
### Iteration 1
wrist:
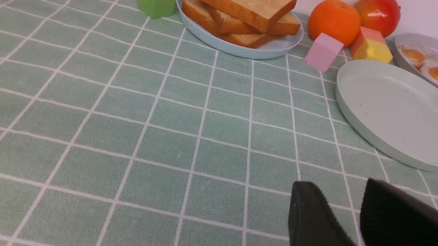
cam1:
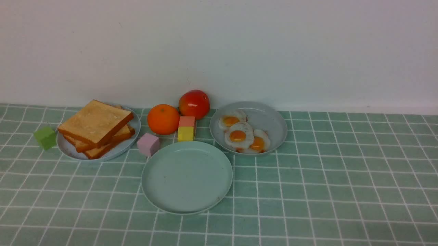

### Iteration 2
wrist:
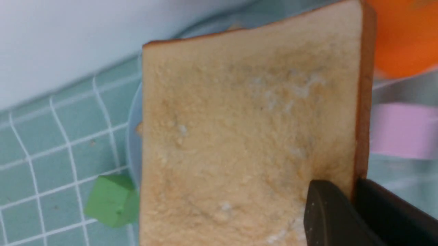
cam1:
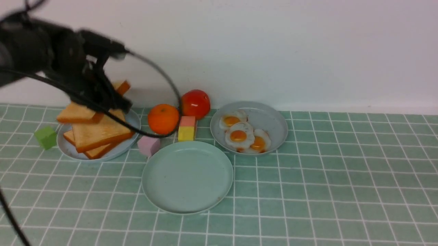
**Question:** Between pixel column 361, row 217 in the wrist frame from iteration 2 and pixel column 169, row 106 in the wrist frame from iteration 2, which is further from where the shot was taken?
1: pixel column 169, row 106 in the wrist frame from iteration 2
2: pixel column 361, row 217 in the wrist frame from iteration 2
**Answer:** 1

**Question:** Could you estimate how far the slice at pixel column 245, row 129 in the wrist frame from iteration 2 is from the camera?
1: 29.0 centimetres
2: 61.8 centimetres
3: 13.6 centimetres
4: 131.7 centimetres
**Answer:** 3

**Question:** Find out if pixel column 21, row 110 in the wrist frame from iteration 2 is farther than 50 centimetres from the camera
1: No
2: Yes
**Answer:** 1

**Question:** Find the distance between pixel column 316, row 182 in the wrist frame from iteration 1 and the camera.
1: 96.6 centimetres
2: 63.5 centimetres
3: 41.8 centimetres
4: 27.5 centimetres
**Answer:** 4

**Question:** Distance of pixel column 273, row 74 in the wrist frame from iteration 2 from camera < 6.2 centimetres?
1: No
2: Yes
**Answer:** 1

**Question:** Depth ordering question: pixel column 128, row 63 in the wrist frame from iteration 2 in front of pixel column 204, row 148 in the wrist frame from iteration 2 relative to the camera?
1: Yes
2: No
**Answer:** 2

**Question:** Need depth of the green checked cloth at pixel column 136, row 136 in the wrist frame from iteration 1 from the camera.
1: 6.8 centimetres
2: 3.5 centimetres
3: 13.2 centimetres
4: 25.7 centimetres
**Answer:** 4

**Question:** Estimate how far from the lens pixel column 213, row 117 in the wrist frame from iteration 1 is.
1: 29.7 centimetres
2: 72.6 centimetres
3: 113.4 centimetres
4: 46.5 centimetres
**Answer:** 1

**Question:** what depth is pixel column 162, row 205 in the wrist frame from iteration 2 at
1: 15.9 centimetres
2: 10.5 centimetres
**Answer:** 1

